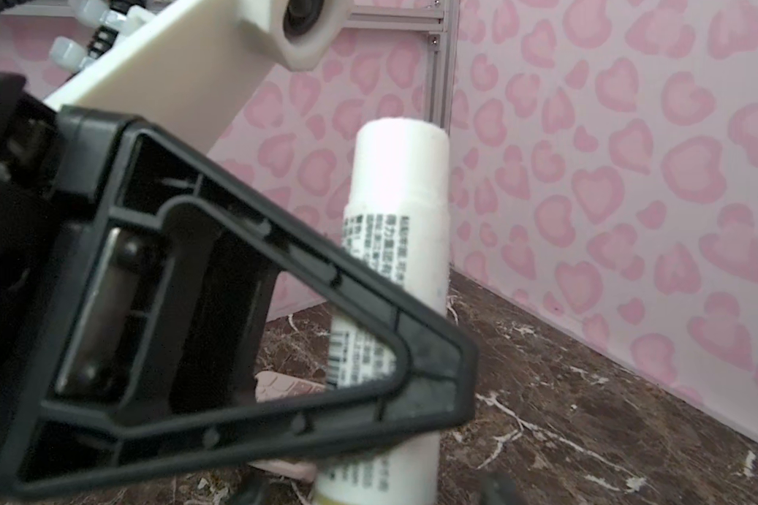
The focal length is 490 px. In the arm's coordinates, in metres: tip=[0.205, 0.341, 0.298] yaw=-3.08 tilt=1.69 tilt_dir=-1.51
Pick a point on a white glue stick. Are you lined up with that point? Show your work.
White glue stick: pixel (396, 212)
Going straight down, the gripper lands at: (366, 463)
Error right in the image ≈ 0.007 m
Error up in the image ≈ 0.026 m
Image right, in the arm's axes = (cos(yaw), sin(yaw)) = (cos(-3.08), sin(-3.08)) = (-0.998, -0.062)
Image up, in the arm's axes = (-sin(yaw), cos(yaw)) = (0.062, -0.998)
Move = error right × image right + error up × image up = 0.007 × (-0.998, -0.062) + 0.026 × (0.062, -0.998) = (-0.005, -0.026) m
New position = tip + move = (0.205, 0.341) + (-0.005, -0.026) = (0.200, 0.315) m
Distance to move = √((-0.005)² + (-0.026)²) = 0.026 m
Lined up (within 0.02 m)? 0.026 ≥ 0.02, so no
